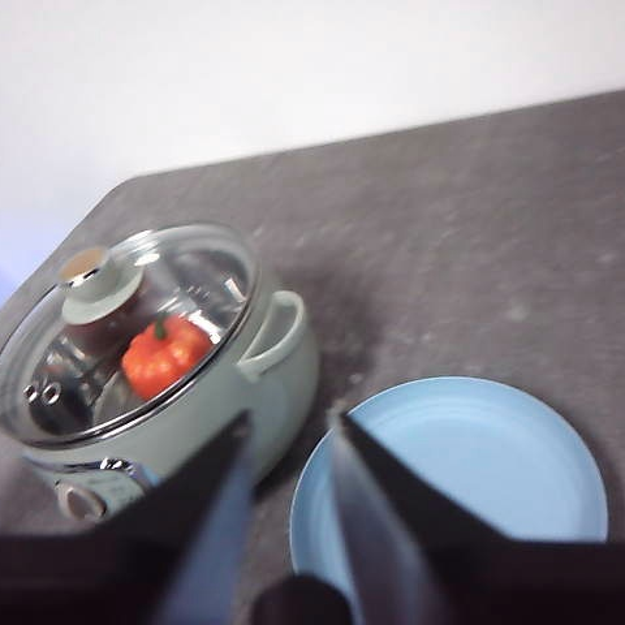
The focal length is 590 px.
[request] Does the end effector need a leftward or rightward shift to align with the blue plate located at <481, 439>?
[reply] Right
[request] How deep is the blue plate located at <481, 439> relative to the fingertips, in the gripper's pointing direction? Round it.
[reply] 24 centimetres
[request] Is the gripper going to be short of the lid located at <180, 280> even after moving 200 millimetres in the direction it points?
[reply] Yes
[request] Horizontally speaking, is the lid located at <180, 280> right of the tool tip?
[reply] No
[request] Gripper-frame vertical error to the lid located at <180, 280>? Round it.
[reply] 9 centimetres down
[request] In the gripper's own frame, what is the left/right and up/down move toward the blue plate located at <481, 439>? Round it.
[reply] 13 centimetres right, 16 centimetres down
